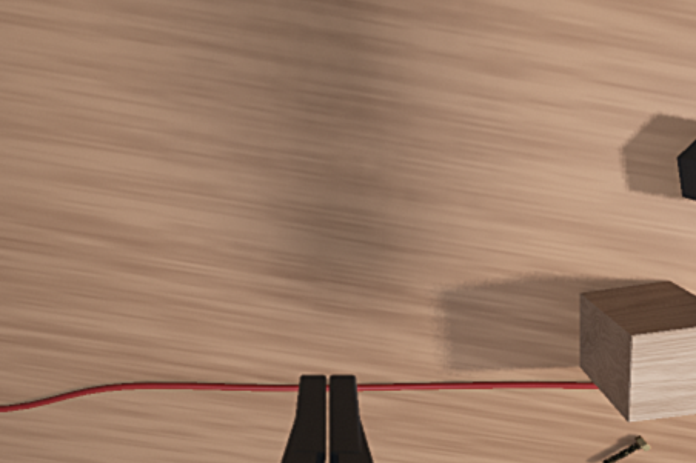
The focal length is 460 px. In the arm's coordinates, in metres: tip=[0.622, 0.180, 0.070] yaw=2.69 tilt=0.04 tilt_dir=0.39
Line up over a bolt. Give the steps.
Bolt: pixel (629, 451)
Spot straight below the gripper: (334, 261)
Gap right in the picture ≈ 0.187 m
Gap up in the picture ≈ -0.122 m
Picture right, in the arm's axes = (cos(yaw), sin(yaw)) = (cos(2.69), sin(2.69)) = (-0.900, 0.436)
Picture up, in the arm's axes = (-sin(yaw), cos(yaw)) = (-0.436, -0.900)
Move = gap right * picture right + gap up * picture up = 0.187 * (-0.900, 0.436) + (-0.122) * (-0.436, -0.900) = (-0.115, 0.191) m
Target = tip + move = (0.622, 0.180) + (-0.115, 0.191) = (0.507, 0.371) m
Distance to move = sqrt((-0.115)^2 + 0.191^2) = 0.223 m
Lined up already (within 0.02 m)? 0.223 >= 0.02, so no
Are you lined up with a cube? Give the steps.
Cube: pixel (656, 351)
Spot straight below the gripper: (334, 261)
Gap right in the picture ≈ 0.153 m
Gap up in the picture ≈ -0.024 m
Picture right, in the arm's axes = (cos(yaw), sin(yaw)) = (cos(2.69), sin(2.69)) = (-0.900, 0.436)
Picture up, in the arm's axes = (-sin(yaw), cos(yaw)) = (-0.436, -0.900)
Move = gap right * picture right + gap up * picture up = 0.153 * (-0.900, 0.436) + (-0.024) * (-0.436, -0.900) = (-0.127, 0.088) m
Target = tip + move = (0.622, 0.180) + (-0.127, 0.088) = (0.495, 0.268) m
Distance to move = sqrt((-0.127)^2 + 0.088^2) = 0.155 m
Lined up (within 0.02 m)? 0.155 >= 0.02, so no
